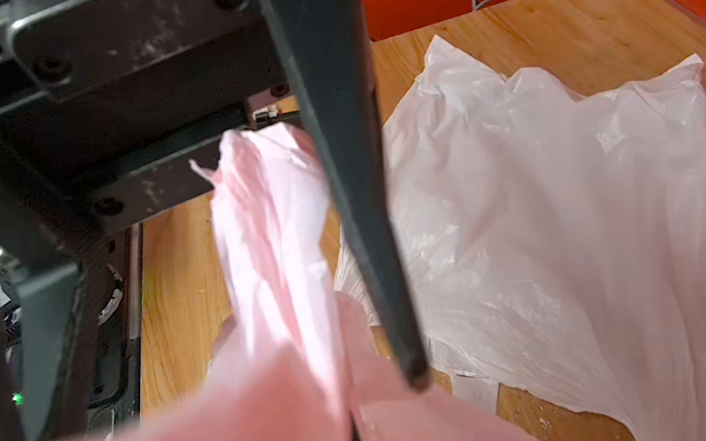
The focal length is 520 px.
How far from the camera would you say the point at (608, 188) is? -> 45.5 centimeters.
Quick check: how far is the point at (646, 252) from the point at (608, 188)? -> 5.8 centimeters.
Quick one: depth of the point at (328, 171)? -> 9.4 centimeters.
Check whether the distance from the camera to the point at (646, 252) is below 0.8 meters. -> Yes.
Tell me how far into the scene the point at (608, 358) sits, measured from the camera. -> 40.2 centimeters.
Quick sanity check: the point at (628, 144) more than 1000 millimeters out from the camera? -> No.
